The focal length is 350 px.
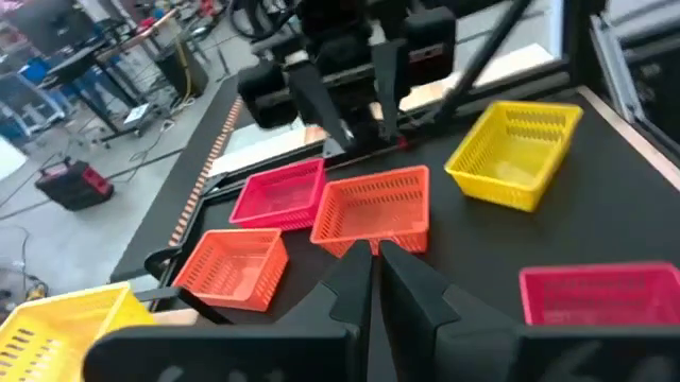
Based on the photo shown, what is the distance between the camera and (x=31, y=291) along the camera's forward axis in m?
2.458

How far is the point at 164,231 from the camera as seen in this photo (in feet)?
7.746

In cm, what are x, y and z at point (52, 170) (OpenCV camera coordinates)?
(-256.1, -21.2, 299.9)

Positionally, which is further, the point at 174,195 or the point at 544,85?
the point at 174,195

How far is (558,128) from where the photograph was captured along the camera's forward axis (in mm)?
451

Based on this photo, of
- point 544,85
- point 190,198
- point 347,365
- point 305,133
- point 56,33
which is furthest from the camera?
point 56,33

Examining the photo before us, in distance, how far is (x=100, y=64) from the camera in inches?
141.30

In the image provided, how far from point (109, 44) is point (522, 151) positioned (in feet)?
14.704

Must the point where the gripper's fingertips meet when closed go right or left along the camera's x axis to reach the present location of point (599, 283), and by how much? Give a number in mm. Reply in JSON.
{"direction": "right", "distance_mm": 208}

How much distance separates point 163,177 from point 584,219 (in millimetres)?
3164

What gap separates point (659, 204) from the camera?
0.361 m

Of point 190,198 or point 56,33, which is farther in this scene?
point 56,33

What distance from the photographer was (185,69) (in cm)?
395.4

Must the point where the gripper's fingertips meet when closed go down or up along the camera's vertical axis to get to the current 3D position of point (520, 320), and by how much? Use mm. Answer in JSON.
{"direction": "down", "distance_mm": 106}

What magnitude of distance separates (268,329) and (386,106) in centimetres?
24.6

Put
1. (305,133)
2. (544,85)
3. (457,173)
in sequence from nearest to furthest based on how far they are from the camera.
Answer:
(457,173) < (544,85) < (305,133)

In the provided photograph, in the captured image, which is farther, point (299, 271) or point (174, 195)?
point (174, 195)

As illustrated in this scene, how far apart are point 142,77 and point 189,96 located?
0.680 meters

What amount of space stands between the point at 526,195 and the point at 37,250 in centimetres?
377.0

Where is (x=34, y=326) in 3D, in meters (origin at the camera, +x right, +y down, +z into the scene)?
(-0.302, 0.129, 0.333)

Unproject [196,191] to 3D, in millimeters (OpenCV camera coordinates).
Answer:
(-1104, -21, 2577)

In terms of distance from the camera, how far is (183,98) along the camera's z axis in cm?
406.2

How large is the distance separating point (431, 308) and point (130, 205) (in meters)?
3.296

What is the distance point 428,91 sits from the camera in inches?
26.67

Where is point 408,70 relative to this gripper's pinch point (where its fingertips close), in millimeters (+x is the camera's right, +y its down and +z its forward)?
(45, -123, 178)

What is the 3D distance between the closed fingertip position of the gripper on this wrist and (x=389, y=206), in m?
0.406

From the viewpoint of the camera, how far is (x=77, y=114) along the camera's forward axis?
4.310 meters
